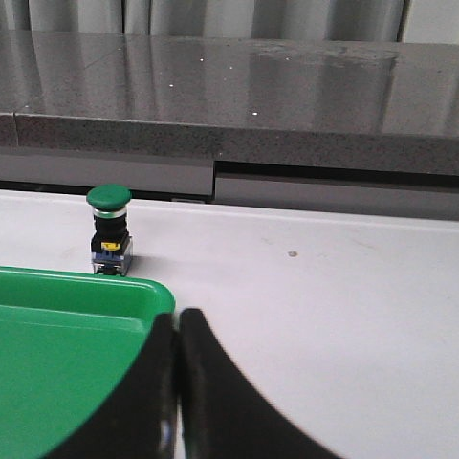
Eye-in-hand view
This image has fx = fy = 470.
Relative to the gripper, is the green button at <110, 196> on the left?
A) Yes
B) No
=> A
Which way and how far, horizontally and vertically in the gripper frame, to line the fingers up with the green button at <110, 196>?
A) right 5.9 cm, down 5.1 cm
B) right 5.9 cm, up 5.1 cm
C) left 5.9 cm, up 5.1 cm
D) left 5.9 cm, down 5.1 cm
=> D
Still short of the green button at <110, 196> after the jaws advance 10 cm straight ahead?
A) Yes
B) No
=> A
